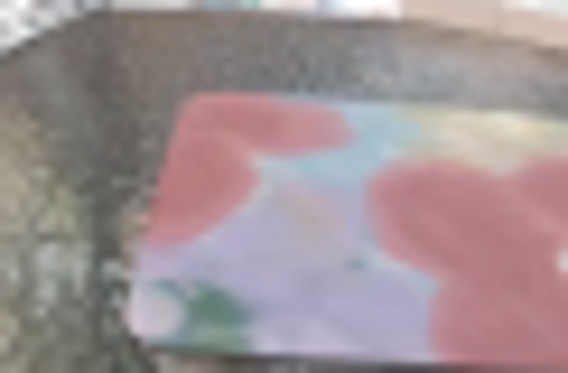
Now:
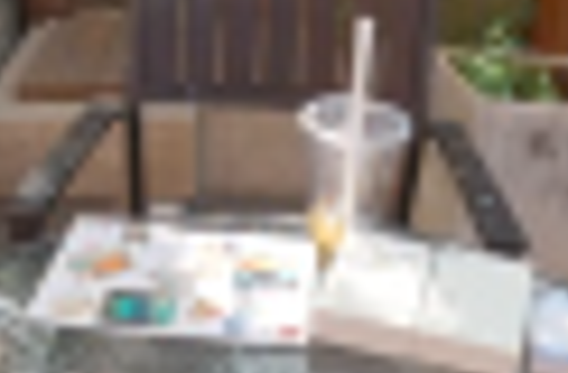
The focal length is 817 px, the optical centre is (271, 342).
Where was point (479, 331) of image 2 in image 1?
[563, 8]
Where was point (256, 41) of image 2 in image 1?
out of view
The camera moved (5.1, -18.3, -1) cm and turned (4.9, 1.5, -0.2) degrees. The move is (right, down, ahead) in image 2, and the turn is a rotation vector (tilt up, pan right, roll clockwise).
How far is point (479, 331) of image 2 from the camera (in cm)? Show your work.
Same point in image 1: (563, 8)
Lens distortion: too large to triangulate
Depth by eye: about 56.4 cm
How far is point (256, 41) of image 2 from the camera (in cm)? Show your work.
Same point in image 1: out of view, so can't triangulate
Depth by eye: about 124.8 cm
